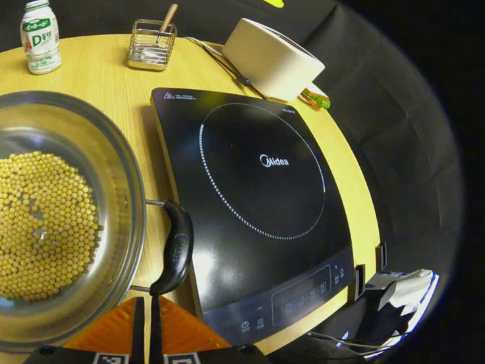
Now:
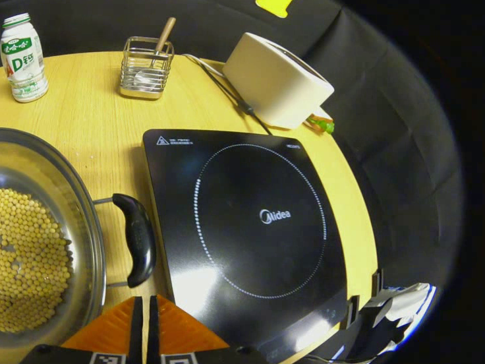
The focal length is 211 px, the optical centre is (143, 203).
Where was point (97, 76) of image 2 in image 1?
[106, 53]
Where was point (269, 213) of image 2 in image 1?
[268, 159]
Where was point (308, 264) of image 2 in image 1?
[310, 211]
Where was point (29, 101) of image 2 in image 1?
[44, 73]
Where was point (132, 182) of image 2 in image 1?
[143, 133]
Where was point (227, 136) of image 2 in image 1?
[226, 97]
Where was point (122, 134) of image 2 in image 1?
[131, 97]
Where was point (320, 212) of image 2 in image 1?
[317, 167]
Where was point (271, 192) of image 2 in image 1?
[269, 142]
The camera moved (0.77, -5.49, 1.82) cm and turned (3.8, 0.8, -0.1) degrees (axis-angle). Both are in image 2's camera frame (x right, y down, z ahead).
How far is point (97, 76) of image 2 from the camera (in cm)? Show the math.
In image 1: (106, 53)
Lens distortion: too large to triangulate
Estimated depth ≈ 33.6 cm
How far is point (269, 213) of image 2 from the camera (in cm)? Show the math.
In image 1: (268, 159)
Lens distortion: too large to triangulate
Estimated depth ≈ 19.4 cm
